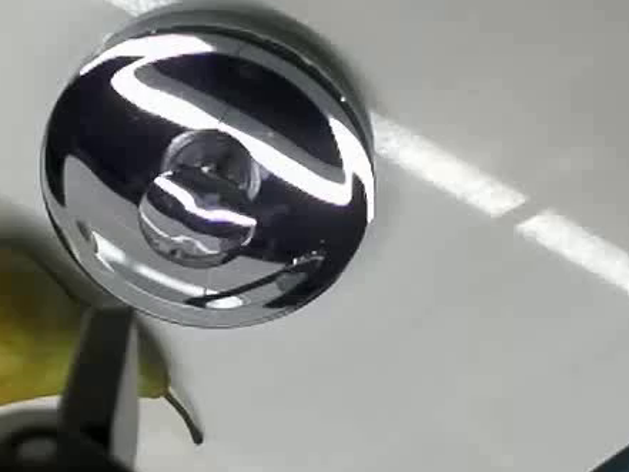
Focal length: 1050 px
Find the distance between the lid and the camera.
About 38.4 centimetres.

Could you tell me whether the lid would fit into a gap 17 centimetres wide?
yes

